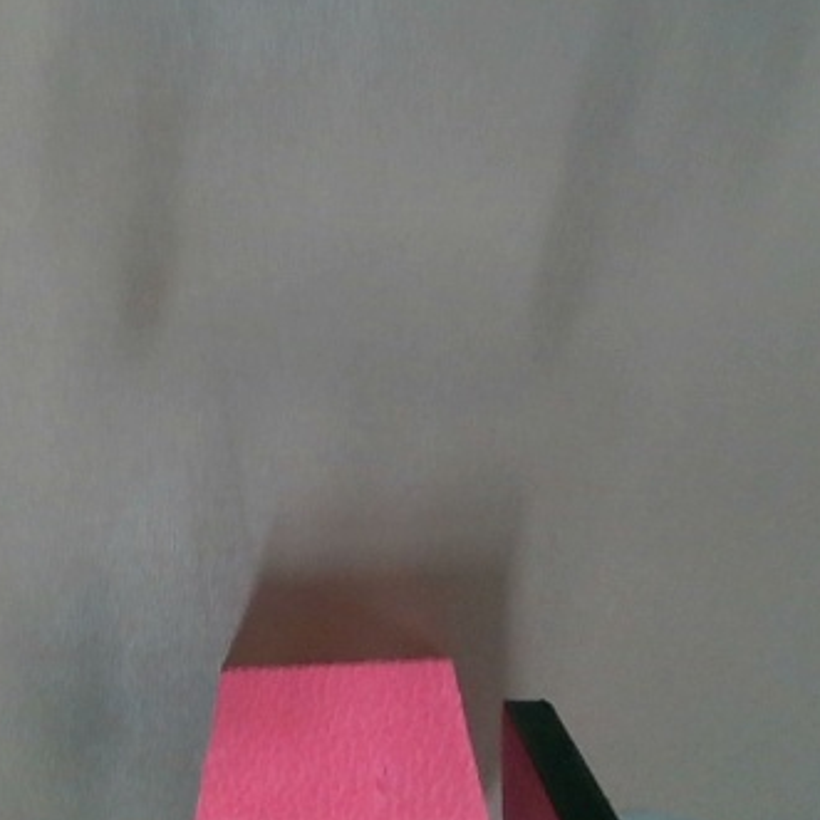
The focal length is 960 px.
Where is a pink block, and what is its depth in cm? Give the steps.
Location: (340, 818)
Opposite edges: (199, 810), (484, 810)
Apparent span = 484 - 199 = 285 px
True span ~ 5.6 cm
Depth = focal length * true span / apparent span = 960 * 5.6 / 285 = 18.9 cm
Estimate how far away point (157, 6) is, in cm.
20.8
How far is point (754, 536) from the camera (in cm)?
23.1
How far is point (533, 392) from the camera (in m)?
0.23
